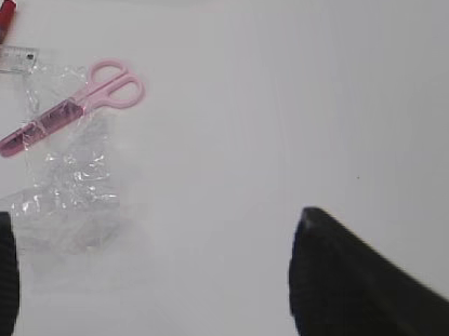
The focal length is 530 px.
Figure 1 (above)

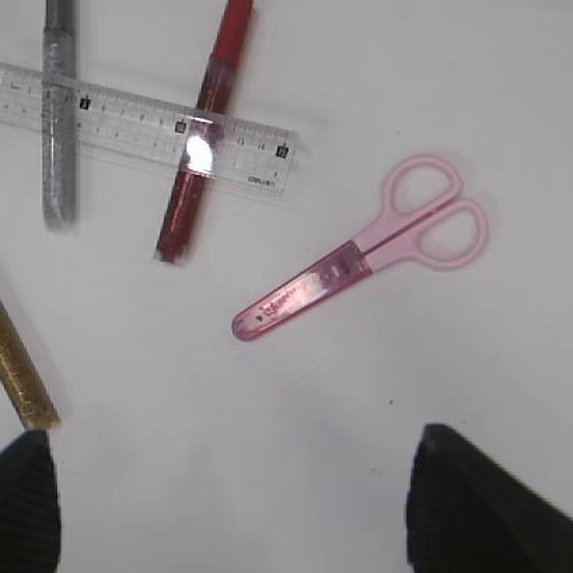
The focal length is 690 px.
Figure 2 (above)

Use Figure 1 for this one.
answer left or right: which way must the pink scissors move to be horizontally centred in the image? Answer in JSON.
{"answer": "right"}
